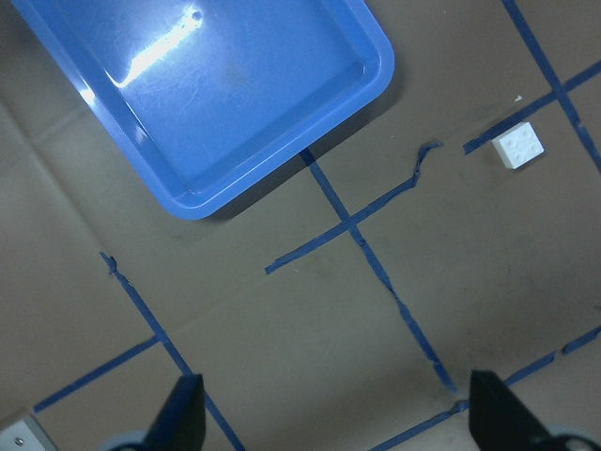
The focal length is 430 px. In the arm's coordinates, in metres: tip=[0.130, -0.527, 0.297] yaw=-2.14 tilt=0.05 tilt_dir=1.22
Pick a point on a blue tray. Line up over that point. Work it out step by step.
Blue tray: at (209, 91)
Spot straight below the gripper: (328, 251)
Offset right in the image ≈ -0.118 m
Offset up in the image ≈ 0.164 m
Image right, in the arm's axes = (cos(yaw), sin(yaw)) = (cos(-2.14), sin(-2.14)) = (-0.539, -0.842)
Image up, in the arm's axes = (-sin(yaw), cos(yaw)) = (0.842, -0.539)
Move = offset right × image right + offset up × image up = -0.118 × (-0.539, -0.842) + 0.164 × (0.842, -0.539) = (0.202, 0.011) m
Goal = tip + move = (0.130, -0.527) + (0.202, 0.011) = (0.332, -0.516) m
Length of the move = √(0.202² + 0.011²) = 0.202 m
Lined up to begin with (within 0.02 m)? 0.202 ≥ 0.02, so no
